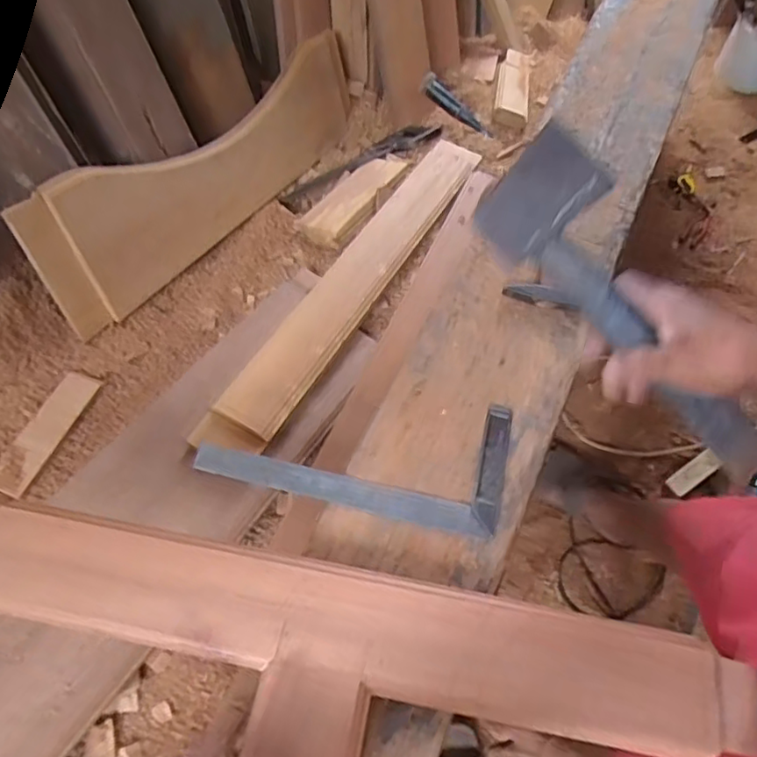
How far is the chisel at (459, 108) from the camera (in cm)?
122.6
